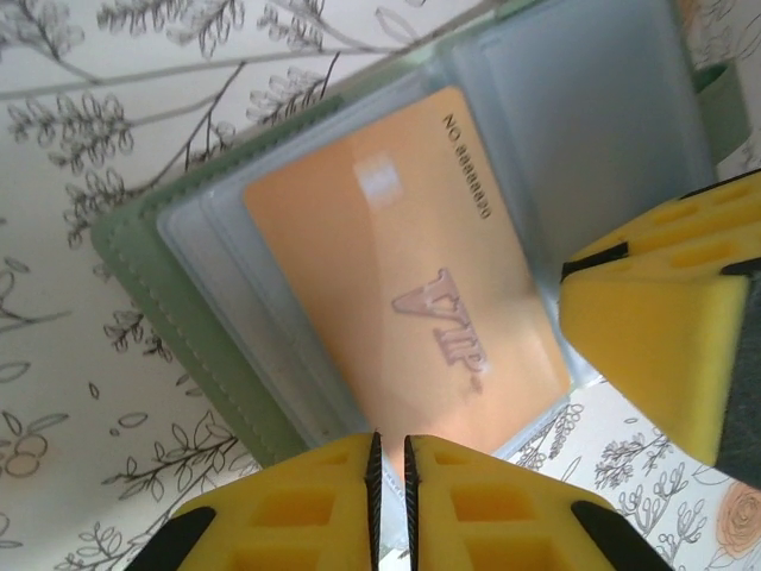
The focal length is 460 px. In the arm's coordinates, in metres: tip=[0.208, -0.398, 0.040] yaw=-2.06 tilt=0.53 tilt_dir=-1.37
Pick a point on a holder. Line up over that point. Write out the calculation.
Holder: at (155, 286)
Where the gripper would land: (369, 431)
Gap right in the picture: about -0.041 m
Gap up in the picture: about 0.035 m
Picture right, in the arm's axes = (cos(yaw), sin(yaw)) = (cos(-2.06), sin(-2.06)) = (-0.470, -0.883)
Picture up, in the arm's axes = (-sin(yaw), cos(yaw)) = (0.883, -0.470)
Move = gap right * picture right + gap up * picture up = -0.041 * (-0.470, -0.883) + 0.035 * (0.883, -0.470) = (0.050, 0.020) m
Target = tip + move = (0.208, -0.398) + (0.050, 0.020) = (0.258, -0.378) m
Length of the move = sqrt(0.050^2 + 0.020^2) = 0.054 m
Lined up before the move (within 0.02 m)? 0.054 >= 0.02, so no
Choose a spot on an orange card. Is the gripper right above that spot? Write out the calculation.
Orange card: at (392, 297)
Where the gripper would land: (369, 431)
Gap right in the picture: about 0.007 m
Gap up in the picture: about 0.030 m
Picture right, in the arm's axes = (cos(yaw), sin(yaw)) = (cos(-2.06), sin(-2.06)) = (-0.470, -0.883)
Picture up, in the arm's axes = (-sin(yaw), cos(yaw)) = (0.883, -0.470)
Move = gap right * picture right + gap up * picture up = 0.007 * (-0.470, -0.883) + 0.030 * (0.883, -0.470) = (0.023, -0.020) m
Target = tip + move = (0.208, -0.398) + (0.023, -0.020) = (0.231, -0.418) m
Length of the move = sqrt(0.023^2 + (-0.020)^2) = 0.030 m
Lined up (within 0.02 m)? 0.030 >= 0.02, so no
